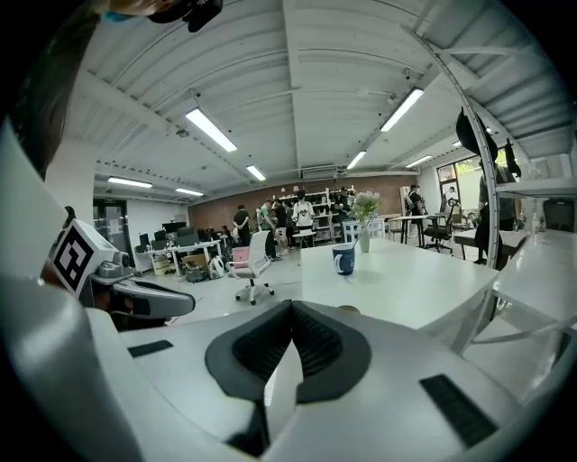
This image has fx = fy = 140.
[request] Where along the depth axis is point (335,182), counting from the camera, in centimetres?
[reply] Depth: 648.9 centimetres.
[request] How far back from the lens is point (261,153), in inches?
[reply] It's 179.8 inches away.
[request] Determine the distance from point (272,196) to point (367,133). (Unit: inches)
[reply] I get 195.5 inches.
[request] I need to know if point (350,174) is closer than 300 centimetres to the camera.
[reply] no
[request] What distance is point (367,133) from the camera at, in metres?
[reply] It's about 3.621 metres away.
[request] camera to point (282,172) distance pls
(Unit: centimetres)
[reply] Roughly 597.5 centimetres from the viewpoint.
